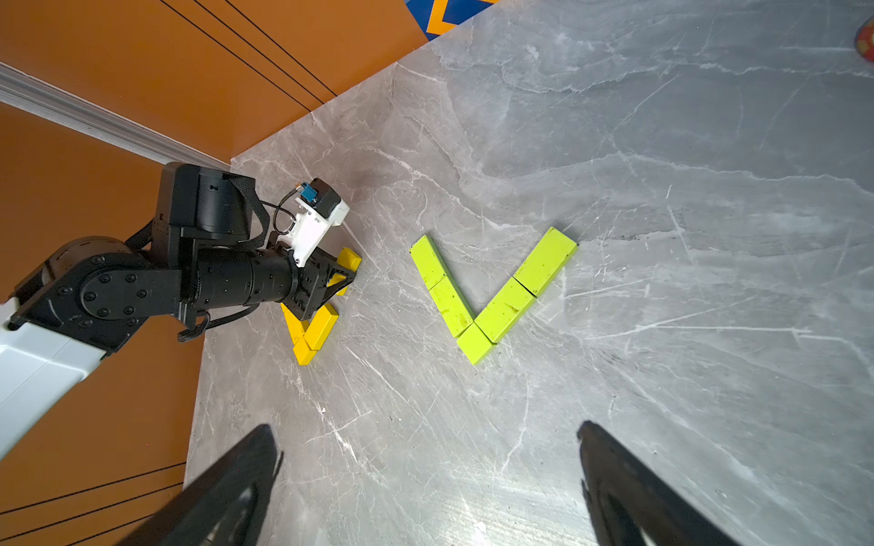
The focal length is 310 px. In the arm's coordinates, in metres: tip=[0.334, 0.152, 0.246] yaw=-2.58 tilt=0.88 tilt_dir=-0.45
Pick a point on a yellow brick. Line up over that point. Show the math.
Yellow brick: at (350, 259)
Going straight down, the gripper lands at: (564, 382)
Gap right in the picture: about -0.279 m
Gap up in the picture: about 0.148 m
Picture right, in the arm's axes = (cos(yaw), sin(yaw)) = (cos(-2.58), sin(-2.58)) = (-0.846, -0.533)
Picture up, in the arm's axes = (-sin(yaw), cos(yaw)) = (0.533, -0.846)
Move = gap right * picture right + gap up * picture up = -0.279 * (-0.846, -0.533) + 0.148 * (0.533, -0.846) = (0.315, 0.023) m
Target = tip + move = (0.334, 0.152) + (0.315, 0.023) = (0.649, 0.175) m
Length of the move = sqrt(0.315^2 + 0.023^2) = 0.316 m
Lined up already (within 0.02 m)? 0.316 >= 0.02, so no
